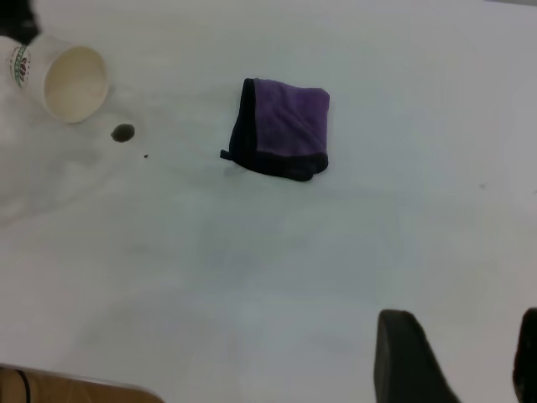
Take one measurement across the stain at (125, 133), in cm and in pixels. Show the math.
Real size ≈ 2.6 cm
Edges: (112, 133), (134, 133)
Apparent size = 134 - 112 = 22 px
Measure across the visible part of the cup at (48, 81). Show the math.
Real size ≈ 7.3 cm
Edges: (42, 105), (61, 40)
Apparent size = √((61 - 42)² + (105 - 40)²) = 68 px
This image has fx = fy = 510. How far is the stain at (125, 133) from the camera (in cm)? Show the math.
Distance = focal length · real size / apparent size = 510 · 2.6 / 22 = 60.3 cm
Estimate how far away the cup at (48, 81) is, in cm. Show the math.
Distance = focal length · real size / apparent size = 510 · 7.3 / 68 = 54.8 cm
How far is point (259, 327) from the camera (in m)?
0.48
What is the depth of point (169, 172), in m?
0.57
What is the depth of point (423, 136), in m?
0.60
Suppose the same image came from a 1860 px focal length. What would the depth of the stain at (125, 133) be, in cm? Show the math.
Distance = focal length · real size / apparent size = 1860 · 2.6 / 22 = 219.8 cm
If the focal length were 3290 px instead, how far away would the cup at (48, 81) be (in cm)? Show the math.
Distance = focal length · real size / apparent size = 3290 · 7.3 / 68 = 353.2 cm
